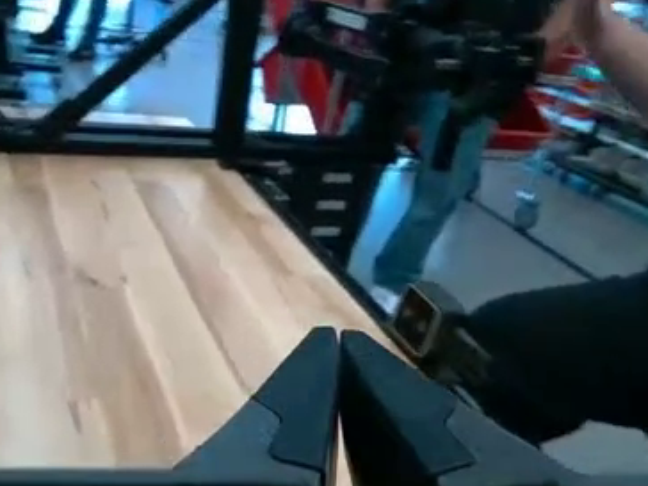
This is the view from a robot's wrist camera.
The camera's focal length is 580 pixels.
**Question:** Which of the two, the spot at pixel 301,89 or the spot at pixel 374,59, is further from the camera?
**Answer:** The spot at pixel 301,89

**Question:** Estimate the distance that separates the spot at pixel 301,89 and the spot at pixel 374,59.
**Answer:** Approx. 1693 mm

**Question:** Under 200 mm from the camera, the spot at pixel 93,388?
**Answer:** No

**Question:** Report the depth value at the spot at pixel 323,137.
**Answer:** Approx. 846 mm

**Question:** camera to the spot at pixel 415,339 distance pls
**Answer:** Approx. 430 mm

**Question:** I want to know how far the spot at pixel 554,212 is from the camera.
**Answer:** Approx. 3241 mm

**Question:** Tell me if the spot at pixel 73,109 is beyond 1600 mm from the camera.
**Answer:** No

